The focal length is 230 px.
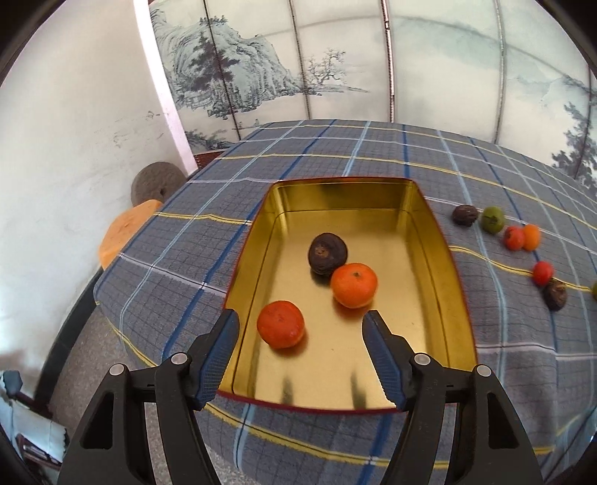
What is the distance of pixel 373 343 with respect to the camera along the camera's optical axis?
0.093m

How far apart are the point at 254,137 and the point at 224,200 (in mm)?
329

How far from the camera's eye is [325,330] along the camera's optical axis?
18.5cm

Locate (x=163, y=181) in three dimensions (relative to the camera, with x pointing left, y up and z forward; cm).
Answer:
(95.4, 50.1, 135.8)

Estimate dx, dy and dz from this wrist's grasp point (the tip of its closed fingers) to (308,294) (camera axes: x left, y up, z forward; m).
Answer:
(-0.008, -0.004, 0.082)

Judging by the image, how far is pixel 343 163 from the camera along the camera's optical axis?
0.383m

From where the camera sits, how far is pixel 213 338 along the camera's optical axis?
3.36 inches

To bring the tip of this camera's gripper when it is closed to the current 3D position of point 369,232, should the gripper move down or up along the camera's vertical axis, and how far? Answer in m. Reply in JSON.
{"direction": "up", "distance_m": 0.057}

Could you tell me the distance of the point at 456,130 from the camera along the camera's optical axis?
0.695m

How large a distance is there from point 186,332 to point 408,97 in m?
1.028

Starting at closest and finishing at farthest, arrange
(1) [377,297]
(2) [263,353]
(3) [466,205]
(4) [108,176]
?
(2) [263,353], (1) [377,297], (3) [466,205], (4) [108,176]

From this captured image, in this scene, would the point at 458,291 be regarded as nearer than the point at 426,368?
No

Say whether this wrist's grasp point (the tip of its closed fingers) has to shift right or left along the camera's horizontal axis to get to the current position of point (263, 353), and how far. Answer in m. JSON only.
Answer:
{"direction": "left", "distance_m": 0.030}

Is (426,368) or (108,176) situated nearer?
(426,368)

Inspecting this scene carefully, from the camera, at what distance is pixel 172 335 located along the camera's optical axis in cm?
19.9

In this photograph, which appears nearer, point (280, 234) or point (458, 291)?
point (458, 291)

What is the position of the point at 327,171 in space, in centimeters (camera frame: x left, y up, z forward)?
(-4.7, 13.8, 37.1)

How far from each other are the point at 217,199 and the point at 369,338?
0.339 metres

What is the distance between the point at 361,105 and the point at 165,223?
945mm

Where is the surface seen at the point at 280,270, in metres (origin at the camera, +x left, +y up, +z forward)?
(0.019, -0.018, 0.237)

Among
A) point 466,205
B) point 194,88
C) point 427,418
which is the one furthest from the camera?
point 194,88

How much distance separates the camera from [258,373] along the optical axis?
0.543ft

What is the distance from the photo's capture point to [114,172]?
41.32 inches

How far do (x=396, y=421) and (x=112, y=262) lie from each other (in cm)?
44.3

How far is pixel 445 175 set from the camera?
32.8cm

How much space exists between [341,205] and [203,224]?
0.652 feet

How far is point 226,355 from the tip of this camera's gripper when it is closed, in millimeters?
52
